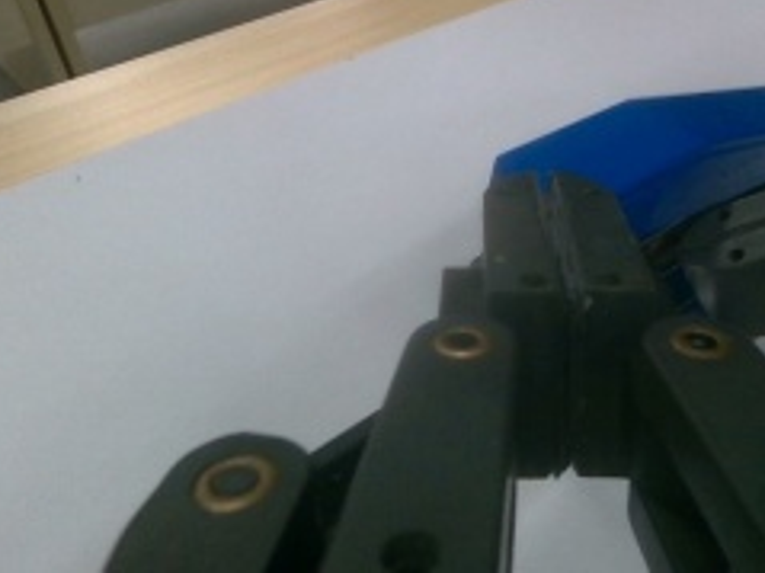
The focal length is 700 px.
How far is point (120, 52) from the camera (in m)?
1.33
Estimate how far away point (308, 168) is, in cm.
22.7
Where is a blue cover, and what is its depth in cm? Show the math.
Pixel: (680, 152)
Edge pixels: (644, 100), (691, 212)
Size in pixels = √((691 - 644)² + (212 - 100)²) = 121 px
True size ≈ 2.6 cm
Distance = focal length × true size / size in pixels = 700 × 2.6 / 121 = 15.0 cm
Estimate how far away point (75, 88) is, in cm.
30.7
